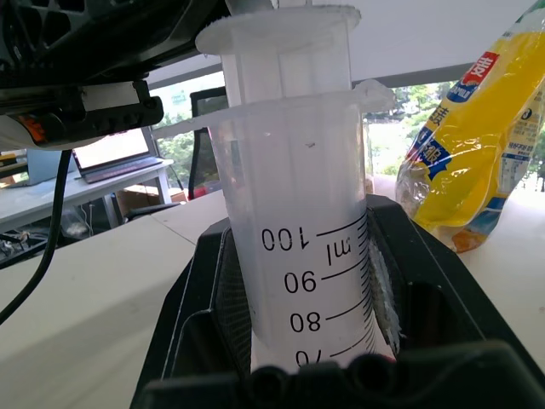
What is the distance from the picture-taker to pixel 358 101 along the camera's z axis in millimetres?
69

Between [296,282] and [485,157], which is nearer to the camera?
[296,282]

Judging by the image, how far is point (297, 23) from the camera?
64mm

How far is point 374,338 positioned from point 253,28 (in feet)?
0.265

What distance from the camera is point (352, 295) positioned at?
7.9 cm

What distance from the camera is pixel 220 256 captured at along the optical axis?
2.95 inches

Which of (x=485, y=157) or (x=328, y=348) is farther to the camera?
(x=485, y=157)

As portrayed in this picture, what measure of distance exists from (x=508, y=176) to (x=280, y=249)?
0.871 ft

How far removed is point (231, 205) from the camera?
0.254 ft

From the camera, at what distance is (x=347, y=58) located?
0.072m

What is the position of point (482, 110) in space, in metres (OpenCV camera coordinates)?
(0.167, -0.073, 0.257)

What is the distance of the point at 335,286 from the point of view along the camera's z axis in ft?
0.250

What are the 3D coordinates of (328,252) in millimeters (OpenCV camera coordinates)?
(13, 11, 73)

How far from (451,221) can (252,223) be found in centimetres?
25.5

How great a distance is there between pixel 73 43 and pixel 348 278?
0.082 m

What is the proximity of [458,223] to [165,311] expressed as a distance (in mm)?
273

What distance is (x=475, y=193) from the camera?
0.857 ft

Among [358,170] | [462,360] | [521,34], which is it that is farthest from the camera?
[521,34]

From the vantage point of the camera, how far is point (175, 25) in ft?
0.222

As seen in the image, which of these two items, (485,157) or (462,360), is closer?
(462,360)

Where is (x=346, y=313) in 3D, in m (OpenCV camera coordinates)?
(0.019, 0.026, 0.079)

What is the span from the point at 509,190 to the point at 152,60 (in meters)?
0.284

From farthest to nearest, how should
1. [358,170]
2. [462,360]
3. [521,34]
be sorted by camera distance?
[521,34] > [358,170] > [462,360]
